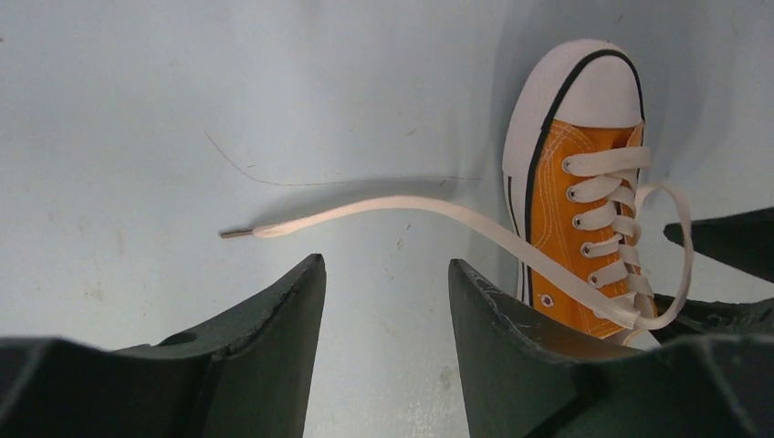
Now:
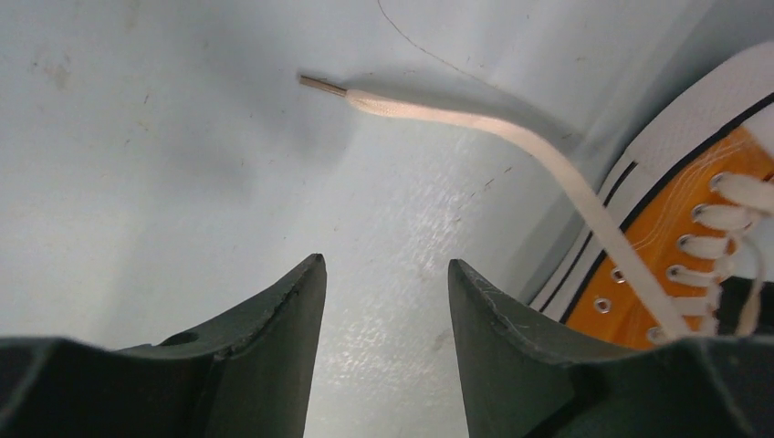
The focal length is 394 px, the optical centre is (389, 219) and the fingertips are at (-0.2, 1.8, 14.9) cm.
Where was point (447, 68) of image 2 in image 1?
[314, 186]
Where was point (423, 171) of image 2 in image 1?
[339, 256]
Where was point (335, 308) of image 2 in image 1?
[332, 381]
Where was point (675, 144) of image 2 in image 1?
[522, 153]
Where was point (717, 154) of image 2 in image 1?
[552, 147]
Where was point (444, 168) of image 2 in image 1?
[355, 247]
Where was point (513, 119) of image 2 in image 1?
[384, 194]
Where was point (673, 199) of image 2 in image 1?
[544, 194]
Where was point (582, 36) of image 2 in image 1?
[402, 118]
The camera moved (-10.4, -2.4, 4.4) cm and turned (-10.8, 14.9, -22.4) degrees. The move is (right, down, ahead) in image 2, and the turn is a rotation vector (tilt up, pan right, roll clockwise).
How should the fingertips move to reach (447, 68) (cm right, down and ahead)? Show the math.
Match in image 1: (314, 186)
Lens distortion: small
Without the rotation = (314, 186) rotated by (10.8, -14.9, 22.4) degrees = (233, 53)
Shift in x = 233 - 447 = -214 px
Pixels from centre = 233 - 389 = -156 px
Depth = (focal length * move right - pixels from centre * move ahead) / shift = (394 * (-10.4) - (-156) * 4.4) / (-214) = (-4097.6 - (-686.4)) / (-214) = -3411.2 / (-214) = 15.9 cm
Right of the camera = (x - centre x) * depth / focal length = (447 - 389) * 15.9 / 394 = 2.3 cm
Down from the camera = (y - centre y) * depth / focal length = (68 - 219) * 15.9 / 394 = -6.1 cm
Offset = (right, down, depth) - fingertips = (2.3, -6.1, 15.9) - (-0.2, 1.8, 14.9) = (2.5, -7.9, 1.0) cm
Between the fingers? no
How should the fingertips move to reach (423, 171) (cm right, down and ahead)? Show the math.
Match in image 1: (339, 256)
Lens distortion: small
Without the rotation = (339, 256) rotated by (10.8, -14.9, 22.4) degrees = (234, 138)
Shift in x = 234 - 423 = -189 px
Pixels from centre = 234 - 389 = -155 px
Depth = (focal length * move right - pixels from centre * move ahead) / shift = (394 * (-10.4) - (-155) * 4.4) / (-189) = (-4097.6 - (-682)) / (-189) = -3415.6 / (-189) = 18.1 cm
Right of the camera = (x - centre x) * depth / focal length = (423 - 389) * 18.1 / 394 = 1.6 cm
Down from the camera = (y - centre y) * depth / focal length = (171 - 219) * 18.1 / 394 = -2.2 cm
Offset = (right, down, depth) - fingertips = (1.6, -2.2, 18.1) - (-0.2, 1.8, 14.9) = (1.8, -4.0, 3.2) cm
Between the fingers? no
